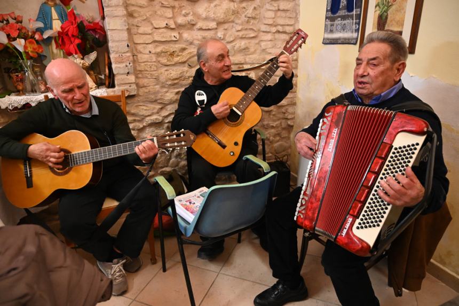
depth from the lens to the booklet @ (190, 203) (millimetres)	1742
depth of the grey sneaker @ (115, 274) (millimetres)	1835
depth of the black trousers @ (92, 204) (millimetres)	1773
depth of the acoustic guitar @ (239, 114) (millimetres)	2114
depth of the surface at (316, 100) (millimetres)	2568
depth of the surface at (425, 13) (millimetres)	1707
